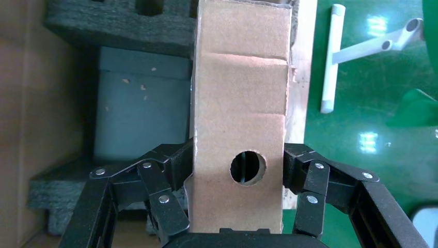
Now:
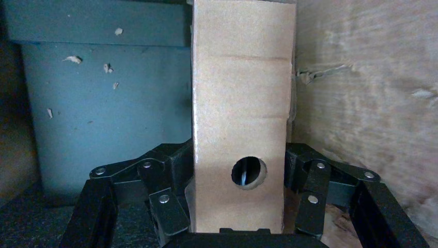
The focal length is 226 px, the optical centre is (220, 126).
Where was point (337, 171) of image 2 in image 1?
on the gripper
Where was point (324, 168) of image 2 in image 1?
on the gripper
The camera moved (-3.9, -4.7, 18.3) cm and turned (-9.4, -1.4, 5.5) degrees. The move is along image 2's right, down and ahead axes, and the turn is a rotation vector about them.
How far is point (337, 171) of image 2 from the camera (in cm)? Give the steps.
In image 1: it moves with the camera, so can't triangulate
Depth by eye ≈ 11.1 cm
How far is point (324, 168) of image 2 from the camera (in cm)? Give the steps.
In image 1: it moves with the camera, so can't triangulate
Depth by eye ≈ 10.9 cm
